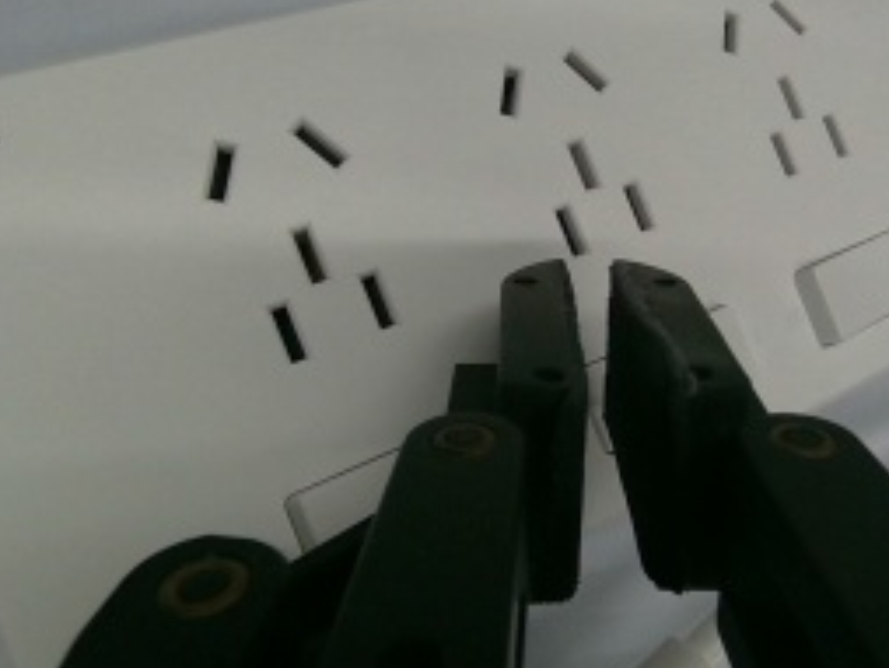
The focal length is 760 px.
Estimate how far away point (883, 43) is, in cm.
14.3
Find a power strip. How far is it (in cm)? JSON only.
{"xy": [187, 236], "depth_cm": 9.8}
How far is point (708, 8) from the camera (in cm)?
13.1
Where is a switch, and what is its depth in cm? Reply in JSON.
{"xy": [859, 285], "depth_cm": 13.2}
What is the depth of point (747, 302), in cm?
12.4
